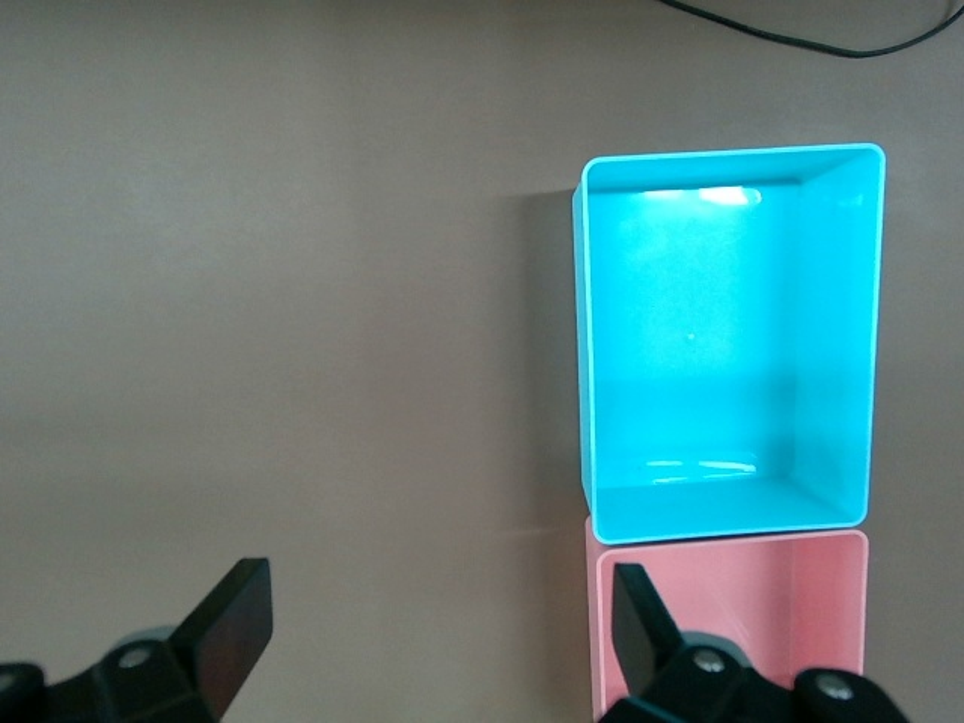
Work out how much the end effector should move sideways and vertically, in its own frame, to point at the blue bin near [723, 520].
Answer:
right: 23 centimetres, down: 12 centimetres
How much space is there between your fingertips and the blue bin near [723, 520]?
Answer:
43 centimetres
